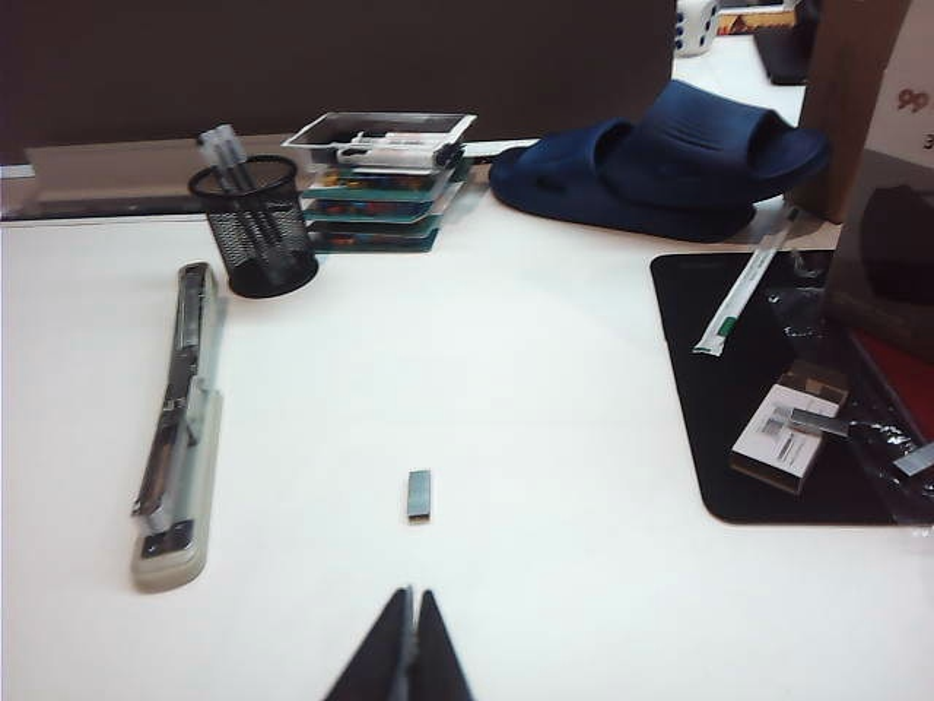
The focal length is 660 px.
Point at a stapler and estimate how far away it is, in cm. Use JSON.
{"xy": [172, 503], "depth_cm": 37.9}
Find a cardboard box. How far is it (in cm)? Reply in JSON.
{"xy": [880, 284], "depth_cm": 43.5}
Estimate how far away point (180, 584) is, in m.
0.357
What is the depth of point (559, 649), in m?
0.310
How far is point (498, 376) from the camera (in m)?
0.475
